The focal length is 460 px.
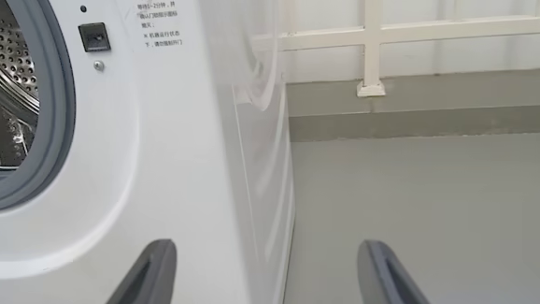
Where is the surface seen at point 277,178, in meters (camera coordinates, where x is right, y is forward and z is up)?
(0.008, 0.638, -0.036)

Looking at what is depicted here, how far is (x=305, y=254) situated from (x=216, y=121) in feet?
1.599

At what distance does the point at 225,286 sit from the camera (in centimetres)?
44.9

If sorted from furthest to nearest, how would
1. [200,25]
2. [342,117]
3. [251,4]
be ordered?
[342,117]
[251,4]
[200,25]

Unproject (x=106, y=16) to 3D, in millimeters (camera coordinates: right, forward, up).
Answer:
(-124, 351, 102)

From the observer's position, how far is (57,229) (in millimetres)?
467

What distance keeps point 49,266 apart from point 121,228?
0.379ft

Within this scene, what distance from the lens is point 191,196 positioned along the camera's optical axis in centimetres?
40.1

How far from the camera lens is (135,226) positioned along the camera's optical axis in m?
0.427

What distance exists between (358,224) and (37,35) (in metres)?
0.642

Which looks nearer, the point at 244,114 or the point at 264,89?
the point at 244,114

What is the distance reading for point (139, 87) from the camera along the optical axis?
0.358m

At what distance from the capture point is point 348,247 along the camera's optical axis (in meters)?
0.800

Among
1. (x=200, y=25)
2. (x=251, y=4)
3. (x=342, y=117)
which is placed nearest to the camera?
(x=200, y=25)

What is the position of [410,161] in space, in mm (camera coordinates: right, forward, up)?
(307, 1045, -22)

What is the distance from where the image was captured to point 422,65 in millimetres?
1260

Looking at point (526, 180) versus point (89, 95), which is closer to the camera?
point (89, 95)

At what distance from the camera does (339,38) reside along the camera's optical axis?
112.9cm

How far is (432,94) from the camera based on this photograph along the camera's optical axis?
1.174 meters

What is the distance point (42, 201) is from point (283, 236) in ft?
1.150

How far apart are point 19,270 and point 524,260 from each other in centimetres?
70.9

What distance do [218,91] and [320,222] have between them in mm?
560

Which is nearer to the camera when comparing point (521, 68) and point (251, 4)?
point (251, 4)
